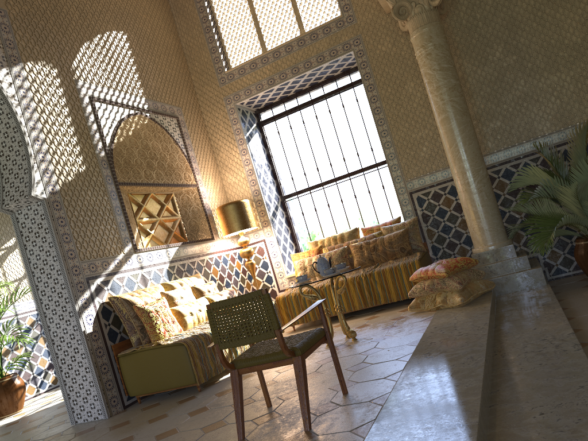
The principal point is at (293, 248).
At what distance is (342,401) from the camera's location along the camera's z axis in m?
4.60

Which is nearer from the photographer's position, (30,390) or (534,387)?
(534,387)

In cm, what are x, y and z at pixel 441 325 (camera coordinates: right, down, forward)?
(189, 98, 653)

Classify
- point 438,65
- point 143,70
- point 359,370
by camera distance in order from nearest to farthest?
point 359,370
point 438,65
point 143,70

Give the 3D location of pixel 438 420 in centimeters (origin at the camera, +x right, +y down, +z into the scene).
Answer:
(102, 120, 357)

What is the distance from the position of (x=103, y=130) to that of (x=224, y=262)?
363 centimetres

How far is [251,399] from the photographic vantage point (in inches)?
221

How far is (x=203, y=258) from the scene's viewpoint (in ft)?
32.8

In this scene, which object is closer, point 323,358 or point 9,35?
point 323,358

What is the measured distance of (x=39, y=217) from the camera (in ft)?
22.9

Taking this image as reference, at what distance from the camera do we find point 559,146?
8921mm

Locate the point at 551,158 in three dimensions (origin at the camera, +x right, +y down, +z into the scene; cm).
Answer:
(409, -143, 807)

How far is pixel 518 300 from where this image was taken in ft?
24.8

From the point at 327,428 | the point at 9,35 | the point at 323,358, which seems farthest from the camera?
the point at 9,35

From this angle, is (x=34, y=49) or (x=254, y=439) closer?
(x=254, y=439)

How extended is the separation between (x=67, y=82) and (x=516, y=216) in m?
7.98

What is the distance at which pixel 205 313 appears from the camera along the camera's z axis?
8163mm

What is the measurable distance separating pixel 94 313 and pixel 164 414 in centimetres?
193

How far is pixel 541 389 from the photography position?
404cm

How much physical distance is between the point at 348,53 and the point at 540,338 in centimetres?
700

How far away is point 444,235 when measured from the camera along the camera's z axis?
9809mm

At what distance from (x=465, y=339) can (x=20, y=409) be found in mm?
8738

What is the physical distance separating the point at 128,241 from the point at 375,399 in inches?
208
